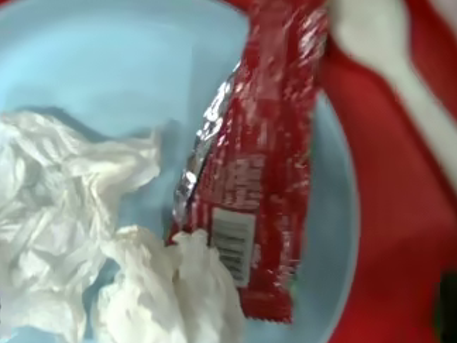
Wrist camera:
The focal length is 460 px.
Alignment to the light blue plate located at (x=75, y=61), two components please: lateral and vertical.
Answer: 5.8 centimetres left, 1.5 centimetres up
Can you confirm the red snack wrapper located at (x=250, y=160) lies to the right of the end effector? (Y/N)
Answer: Y
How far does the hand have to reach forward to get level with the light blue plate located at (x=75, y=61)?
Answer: 11.2 centimetres
